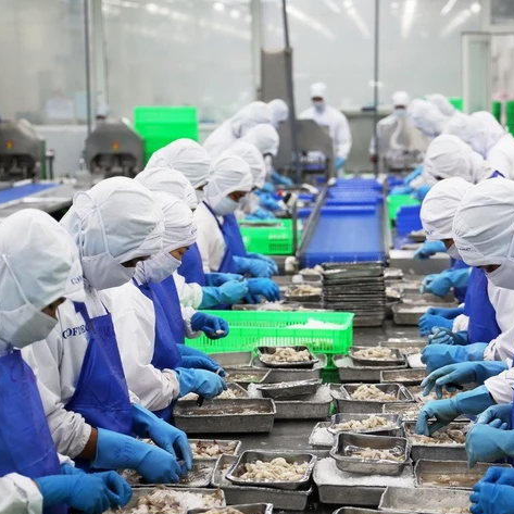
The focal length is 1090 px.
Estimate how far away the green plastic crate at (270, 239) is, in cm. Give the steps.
Opposite edges: (241, 235), (294, 235)
Real size ≈ 34.5 cm
Apparent size = 294 - 241 = 53 px
Distance = focal length · real size / apparent size = 1090 · 34.5 / 53 = 709.5 cm
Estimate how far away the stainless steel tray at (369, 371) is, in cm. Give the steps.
Opposite edges: (335, 365), (405, 365)
Real size ≈ 27.2 cm
Apparent size = 405 - 335 = 70 px
Distance = focal length · real size / apparent size = 1090 · 27.2 / 70 = 423.5 cm
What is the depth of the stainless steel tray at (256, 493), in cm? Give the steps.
Opposite edges: (213, 473), (306, 508)
Real size ≈ 26.3 cm
Apparent size = √((306 - 213)² + (508 - 473)²) = 99 px
Distance = focal length · real size / apparent size = 1090 · 26.3 / 99 = 289.6 cm
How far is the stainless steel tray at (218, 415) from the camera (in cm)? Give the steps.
Opposite edges: (173, 415), (275, 415)
Real size ≈ 33.3 cm
Apparent size = 275 - 173 = 102 px
Distance = focal length · real size / apparent size = 1090 · 33.3 / 102 = 355.9 cm
